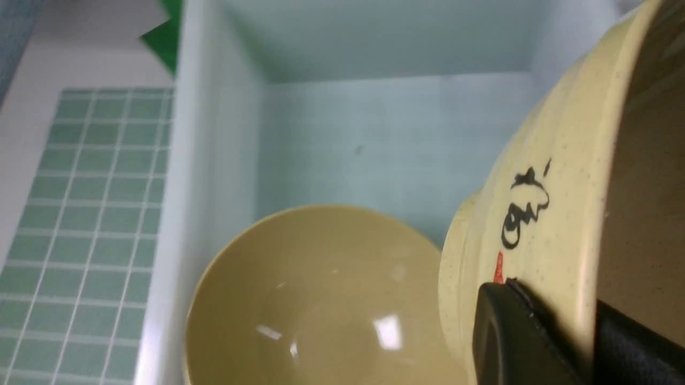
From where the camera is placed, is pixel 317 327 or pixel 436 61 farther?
pixel 436 61

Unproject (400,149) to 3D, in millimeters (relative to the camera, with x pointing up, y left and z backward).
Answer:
(57, -65, -567)

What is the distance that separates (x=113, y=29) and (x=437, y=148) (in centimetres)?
49.4

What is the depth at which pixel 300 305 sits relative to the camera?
42.8cm

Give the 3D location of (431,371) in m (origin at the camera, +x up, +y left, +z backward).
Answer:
(-0.132, -0.066, -0.370)

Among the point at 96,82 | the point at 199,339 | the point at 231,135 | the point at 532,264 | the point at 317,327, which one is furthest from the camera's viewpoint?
the point at 96,82

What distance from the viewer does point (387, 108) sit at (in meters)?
0.595

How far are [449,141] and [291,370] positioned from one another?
0.312 meters

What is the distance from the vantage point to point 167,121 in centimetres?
61.4

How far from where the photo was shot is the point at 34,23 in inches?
28.05

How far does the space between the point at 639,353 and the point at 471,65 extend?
551mm

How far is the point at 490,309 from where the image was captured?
0.304 ft

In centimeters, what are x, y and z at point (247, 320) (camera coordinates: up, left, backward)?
(-10.3, 8.3, -41.1)

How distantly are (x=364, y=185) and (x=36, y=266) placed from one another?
0.374 metres

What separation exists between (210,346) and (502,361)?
34.4 centimetres

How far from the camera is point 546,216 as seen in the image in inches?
4.06

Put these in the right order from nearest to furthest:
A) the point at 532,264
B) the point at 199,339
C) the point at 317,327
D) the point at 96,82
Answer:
the point at 532,264
the point at 199,339
the point at 317,327
the point at 96,82

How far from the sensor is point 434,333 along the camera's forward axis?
37.4cm

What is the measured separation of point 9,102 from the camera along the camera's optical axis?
2.127ft

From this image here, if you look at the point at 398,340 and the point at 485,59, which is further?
the point at 485,59

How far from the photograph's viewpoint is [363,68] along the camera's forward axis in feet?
1.898

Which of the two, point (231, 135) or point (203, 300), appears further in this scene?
point (231, 135)

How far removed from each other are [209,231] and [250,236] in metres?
0.062
